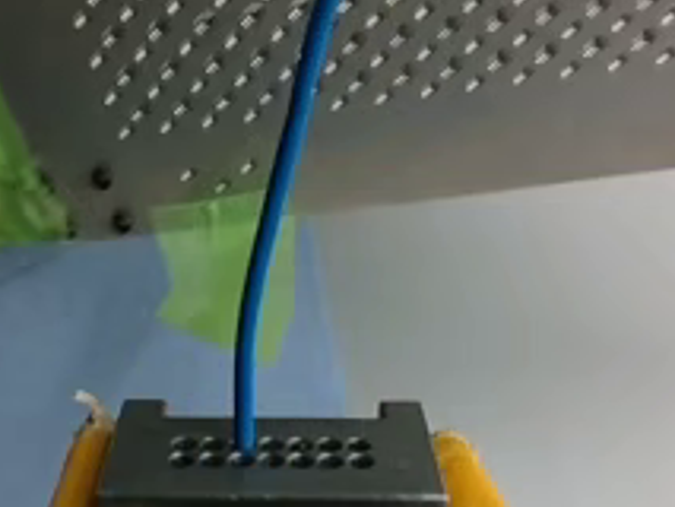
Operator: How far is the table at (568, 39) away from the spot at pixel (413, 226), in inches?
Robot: 12.2 inches
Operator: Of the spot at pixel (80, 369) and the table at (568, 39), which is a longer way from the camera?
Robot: the spot at pixel (80, 369)
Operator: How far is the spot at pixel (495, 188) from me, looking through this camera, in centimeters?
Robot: 48.1 centimeters
